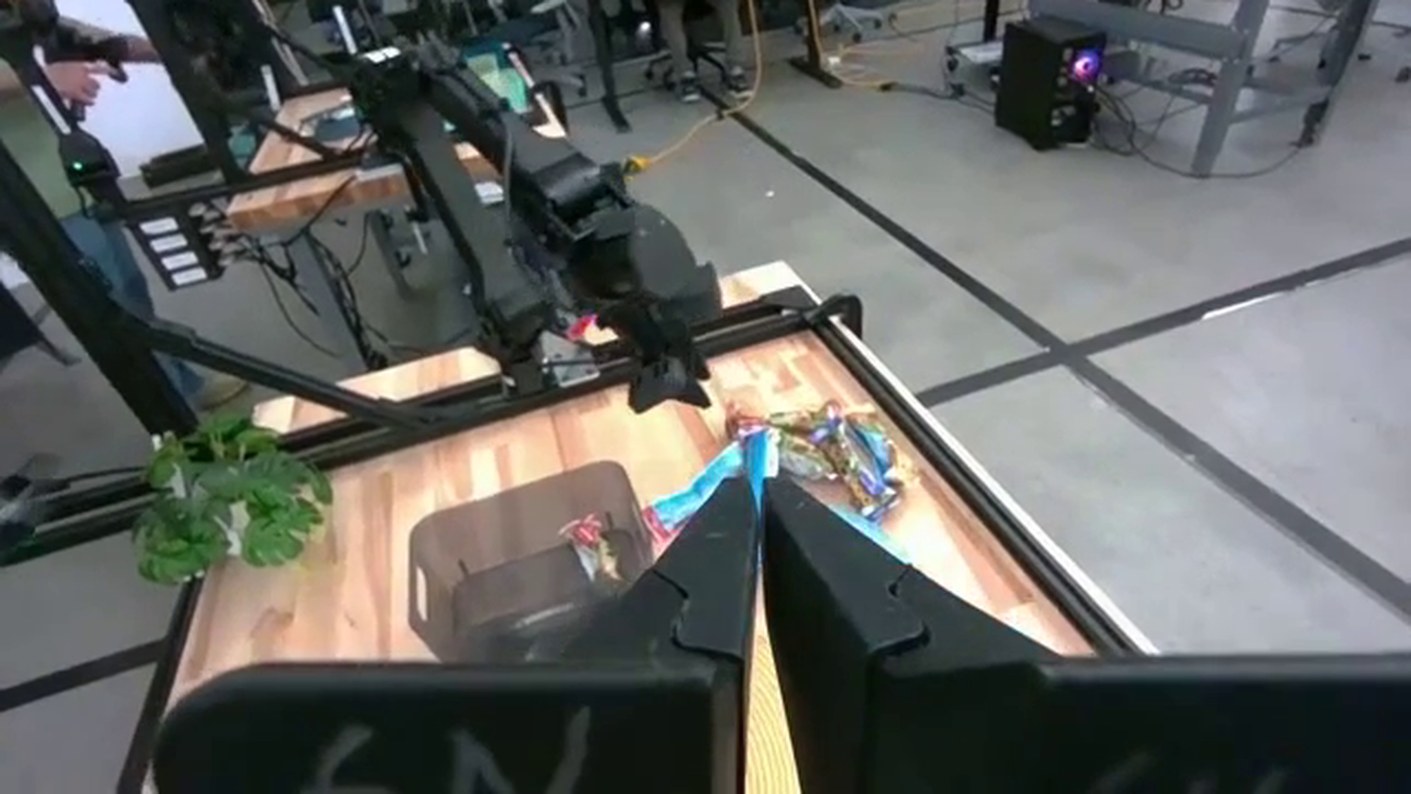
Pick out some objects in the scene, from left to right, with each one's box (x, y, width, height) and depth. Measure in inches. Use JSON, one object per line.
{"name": "green potted plant", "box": [134, 415, 199, 169], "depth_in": 26.4}
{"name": "wrapped candy", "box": [560, 514, 62, 68], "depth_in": 26.1}
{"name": "black computer tower", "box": [994, 18, 113, 132], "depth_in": 125.4}

